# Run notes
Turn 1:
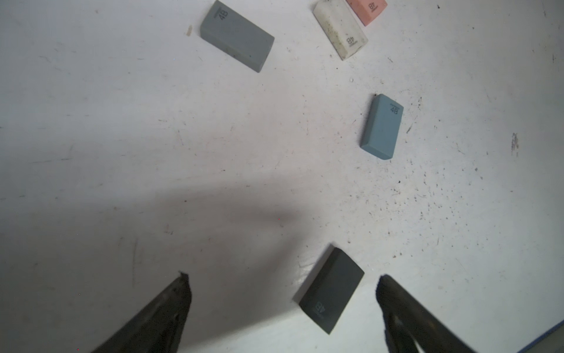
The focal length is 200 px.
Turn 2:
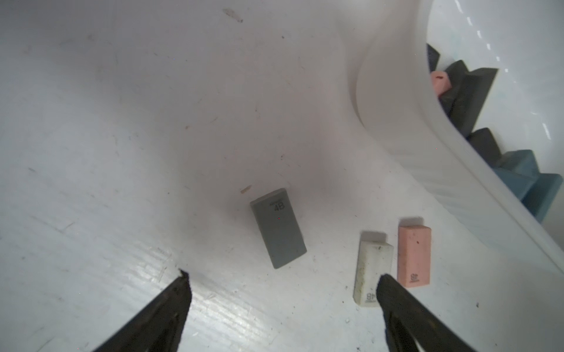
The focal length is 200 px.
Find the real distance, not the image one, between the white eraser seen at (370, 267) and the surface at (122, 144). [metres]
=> From the white eraser seen at (370, 267) to the surface at (122, 144) it is 0.182 metres.
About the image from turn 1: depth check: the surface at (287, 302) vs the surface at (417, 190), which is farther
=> Of the surface at (287, 302) and the surface at (417, 190), the camera is farther from the surface at (417, 190).
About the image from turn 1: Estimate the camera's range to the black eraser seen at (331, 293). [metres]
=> The picture puts the black eraser seen at (331, 293) at a depth of 0.129 metres.
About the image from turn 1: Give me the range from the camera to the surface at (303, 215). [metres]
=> Looking through the camera, the surface at (303, 215) is about 0.140 metres away.
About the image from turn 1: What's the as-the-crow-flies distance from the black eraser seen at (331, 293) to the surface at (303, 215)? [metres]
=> Between the black eraser seen at (331, 293) and the surface at (303, 215), the distance is 0.050 metres.
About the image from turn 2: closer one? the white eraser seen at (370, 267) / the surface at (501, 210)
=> Of the white eraser seen at (370, 267) and the surface at (501, 210), the camera is closer to the surface at (501, 210).
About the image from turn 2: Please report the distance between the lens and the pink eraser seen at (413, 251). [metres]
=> Measured from the camera, the pink eraser seen at (413, 251) is 0.158 metres away.
